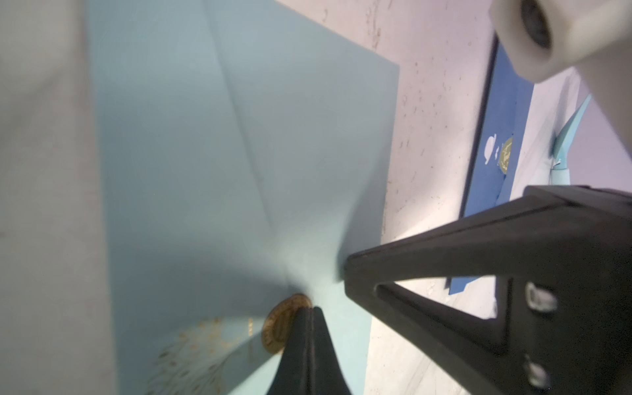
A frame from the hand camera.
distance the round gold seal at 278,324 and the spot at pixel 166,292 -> Approximately 4.6cm
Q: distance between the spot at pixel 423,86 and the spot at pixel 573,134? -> Approximately 36.4cm
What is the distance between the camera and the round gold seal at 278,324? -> Approximately 9.2cm
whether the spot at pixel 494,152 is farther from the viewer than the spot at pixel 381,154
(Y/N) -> Y
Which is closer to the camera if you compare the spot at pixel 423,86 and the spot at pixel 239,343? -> The spot at pixel 239,343
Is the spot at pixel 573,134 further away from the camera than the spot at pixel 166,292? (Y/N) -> Y
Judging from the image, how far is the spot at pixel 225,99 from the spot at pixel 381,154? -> Approximately 7.7cm
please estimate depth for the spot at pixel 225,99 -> Approximately 6.7cm
